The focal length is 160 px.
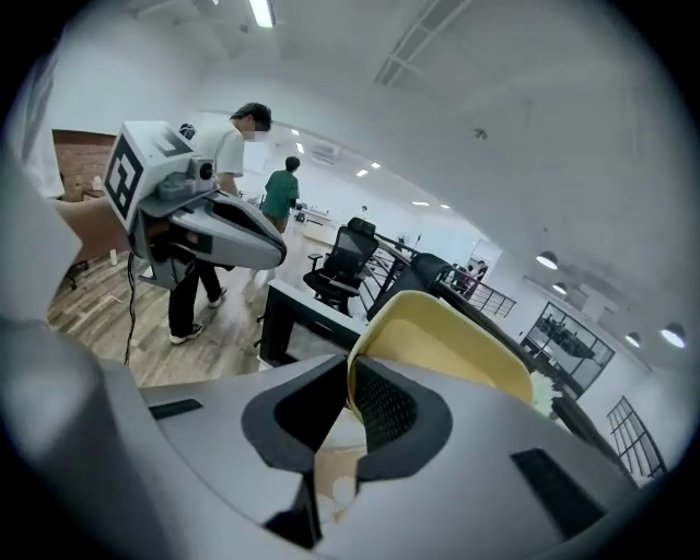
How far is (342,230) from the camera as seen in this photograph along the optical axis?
1.974 meters

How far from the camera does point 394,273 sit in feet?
5.418

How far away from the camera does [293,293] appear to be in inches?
12.41

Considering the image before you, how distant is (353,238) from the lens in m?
1.928

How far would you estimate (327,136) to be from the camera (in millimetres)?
2142

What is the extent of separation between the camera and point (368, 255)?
1.873 m

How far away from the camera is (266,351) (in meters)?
0.385

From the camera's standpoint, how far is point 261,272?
2329 millimetres
